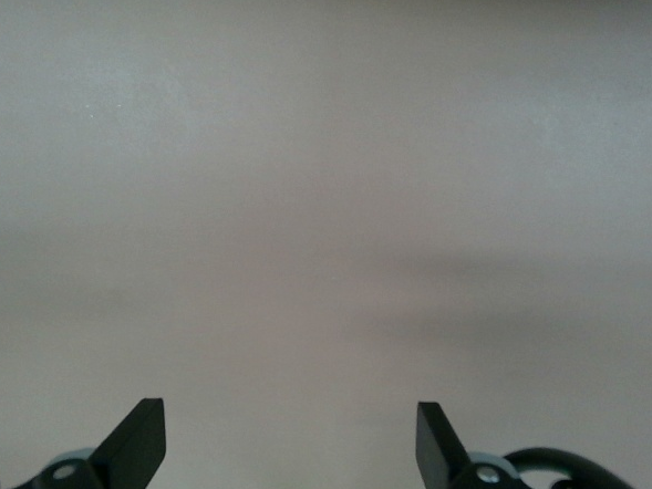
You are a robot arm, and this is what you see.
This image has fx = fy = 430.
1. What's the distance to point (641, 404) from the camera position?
646 mm.
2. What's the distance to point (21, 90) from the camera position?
544 mm.
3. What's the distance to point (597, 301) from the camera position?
613 mm.
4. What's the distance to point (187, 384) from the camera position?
626 mm.
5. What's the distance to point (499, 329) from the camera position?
619 mm.
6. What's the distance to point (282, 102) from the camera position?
553 mm.
